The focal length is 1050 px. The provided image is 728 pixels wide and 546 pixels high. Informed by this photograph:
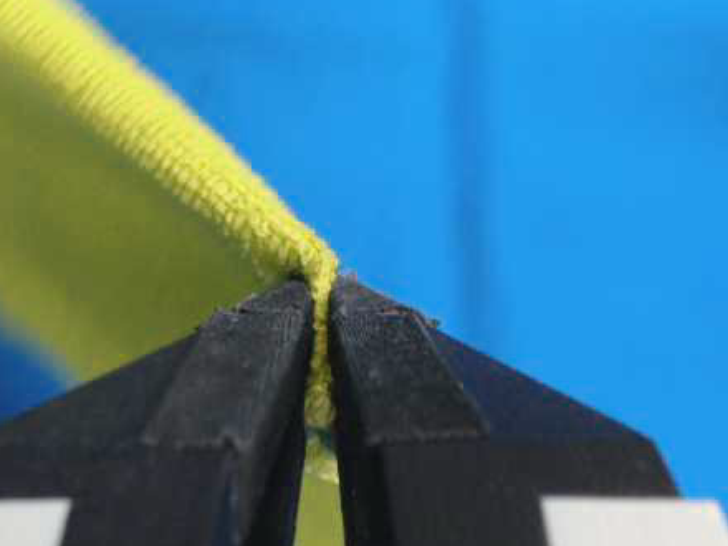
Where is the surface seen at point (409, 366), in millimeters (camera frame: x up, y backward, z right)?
(-9, -105, 5)

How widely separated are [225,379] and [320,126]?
28.3 cm

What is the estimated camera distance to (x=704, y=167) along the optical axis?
0.40 meters

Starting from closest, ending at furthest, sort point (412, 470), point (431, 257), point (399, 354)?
point (412, 470) → point (399, 354) → point (431, 257)

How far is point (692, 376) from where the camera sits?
0.36 metres

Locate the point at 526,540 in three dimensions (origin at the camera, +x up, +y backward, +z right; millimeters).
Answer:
(-18, -70, 11)

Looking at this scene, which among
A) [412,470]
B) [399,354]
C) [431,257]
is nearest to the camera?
[412,470]

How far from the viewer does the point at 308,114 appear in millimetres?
376

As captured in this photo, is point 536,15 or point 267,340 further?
point 536,15

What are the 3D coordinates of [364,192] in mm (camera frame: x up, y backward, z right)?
(28, -369, 0)

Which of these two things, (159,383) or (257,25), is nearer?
(159,383)

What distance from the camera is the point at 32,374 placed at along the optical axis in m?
0.32

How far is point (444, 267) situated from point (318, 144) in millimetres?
62

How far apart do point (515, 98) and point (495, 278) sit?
0.249 ft

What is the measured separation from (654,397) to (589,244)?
0.06 meters

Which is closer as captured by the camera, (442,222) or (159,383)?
(159,383)

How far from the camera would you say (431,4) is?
0.41 m

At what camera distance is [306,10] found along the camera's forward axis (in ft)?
1.29

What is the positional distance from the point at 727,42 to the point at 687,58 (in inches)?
0.78

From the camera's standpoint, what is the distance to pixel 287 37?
0.39 m

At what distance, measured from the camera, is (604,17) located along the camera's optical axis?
418mm

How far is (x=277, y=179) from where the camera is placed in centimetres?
36.4

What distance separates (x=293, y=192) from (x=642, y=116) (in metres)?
0.14
